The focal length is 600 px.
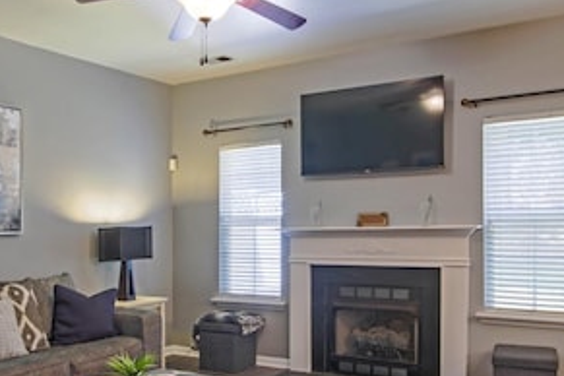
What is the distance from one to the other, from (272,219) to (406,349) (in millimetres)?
1573

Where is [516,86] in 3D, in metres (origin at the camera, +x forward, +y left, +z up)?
(4.27, -1.63, 0.71)

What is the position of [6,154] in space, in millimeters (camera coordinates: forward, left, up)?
(4290, 1997, 246)

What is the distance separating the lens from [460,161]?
4.48 metres

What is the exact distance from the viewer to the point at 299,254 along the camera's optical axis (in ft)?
16.5

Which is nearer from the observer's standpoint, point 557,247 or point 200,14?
point 200,14

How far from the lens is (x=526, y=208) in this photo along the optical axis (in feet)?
13.9

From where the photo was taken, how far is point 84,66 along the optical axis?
16.3 ft

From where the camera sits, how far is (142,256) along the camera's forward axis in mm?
4981

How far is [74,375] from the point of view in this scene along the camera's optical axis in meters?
3.65

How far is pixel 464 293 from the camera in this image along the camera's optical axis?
14.3 feet

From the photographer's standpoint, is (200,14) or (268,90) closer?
(200,14)

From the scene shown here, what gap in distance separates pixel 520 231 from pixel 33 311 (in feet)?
11.0

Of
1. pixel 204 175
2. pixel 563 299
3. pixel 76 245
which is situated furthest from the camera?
pixel 204 175

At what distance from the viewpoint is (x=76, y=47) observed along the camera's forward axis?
460 centimetres

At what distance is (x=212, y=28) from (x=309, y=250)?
1.95m

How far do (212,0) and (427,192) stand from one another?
249 cm

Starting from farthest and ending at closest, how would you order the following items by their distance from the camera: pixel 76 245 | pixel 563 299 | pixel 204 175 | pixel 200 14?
pixel 204 175 → pixel 76 245 → pixel 563 299 → pixel 200 14

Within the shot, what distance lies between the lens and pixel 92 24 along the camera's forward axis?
4056mm

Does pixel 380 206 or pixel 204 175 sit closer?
pixel 380 206

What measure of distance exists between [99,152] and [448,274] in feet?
9.77

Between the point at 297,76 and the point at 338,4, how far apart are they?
144 centimetres

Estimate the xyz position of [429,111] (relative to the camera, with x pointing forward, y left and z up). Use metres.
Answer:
(4.53, -1.09, 0.57)
